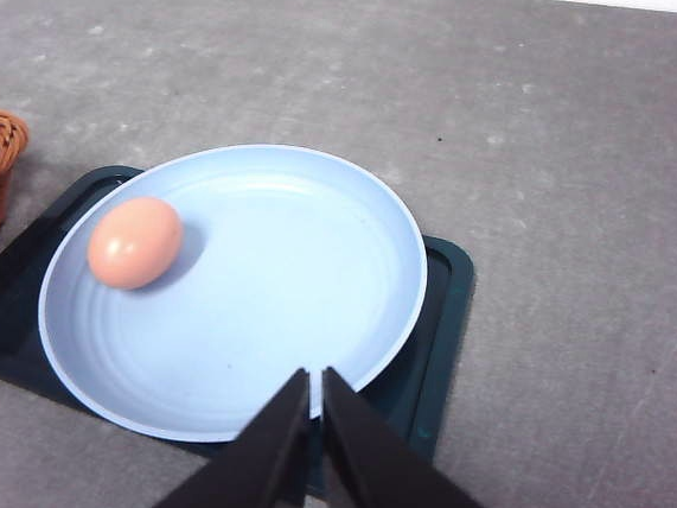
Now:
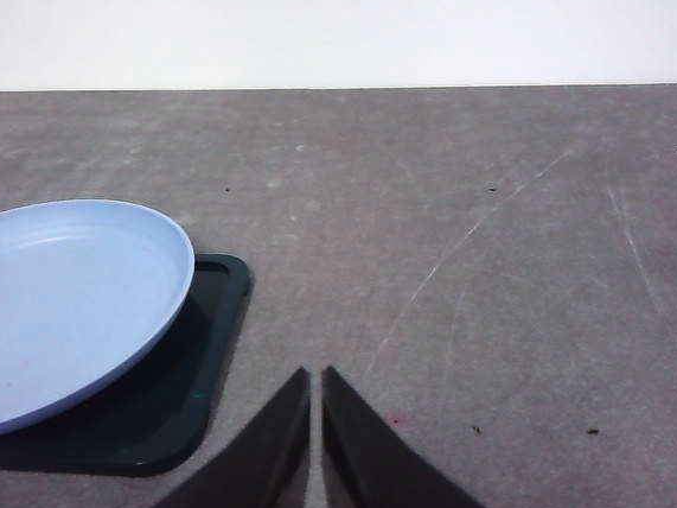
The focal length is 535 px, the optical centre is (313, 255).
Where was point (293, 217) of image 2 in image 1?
[520, 194]
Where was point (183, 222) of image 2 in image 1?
[391, 179]
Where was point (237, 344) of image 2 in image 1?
[460, 365]
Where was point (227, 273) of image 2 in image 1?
[449, 269]
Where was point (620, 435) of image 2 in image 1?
out of view
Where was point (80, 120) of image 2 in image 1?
[273, 14]
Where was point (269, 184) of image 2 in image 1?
[490, 139]
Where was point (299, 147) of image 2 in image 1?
[526, 88]
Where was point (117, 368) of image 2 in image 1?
hidden
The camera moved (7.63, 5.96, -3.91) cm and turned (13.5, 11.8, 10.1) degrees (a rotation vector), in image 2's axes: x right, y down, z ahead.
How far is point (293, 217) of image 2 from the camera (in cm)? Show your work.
Same point in image 1: (520, 194)
Lens distortion: small
Without the rotation = (520, 194) rotated by (-13.5, -11.8, -10.1) degrees = (398, 296)
Parallax in x = 398 - 293 = 105 px
Pixels from centre = 398 - 313 = 85 px
Depth = (focal length * move right - pixels from centre * move ahead) / parallax = (535 * 7.63 - 85 * (-3.91)) / 105 = (4082.05 - (-332.35)) / 105 = 4414.4 / 105 = 42.0 cm
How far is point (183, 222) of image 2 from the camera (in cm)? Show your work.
Same point in image 1: (391, 179)
Lens distortion: small
Without the rotation = (391, 179) rotated by (-13.5, -11.8, -10.1) degrees = (277, 303)
Parallax in x = 277 - 183 = 94 px
Pixels from centre = 277 - 313 = -36 px
Depth = (focal length * move right - pixels from centre * move ahead) / parallax = (535 * 7.63 - (-36) * (-3.91)) / 94 = (4082.05 - 140.76) / 94 = 3941.29 / 94 = 41.9 cm
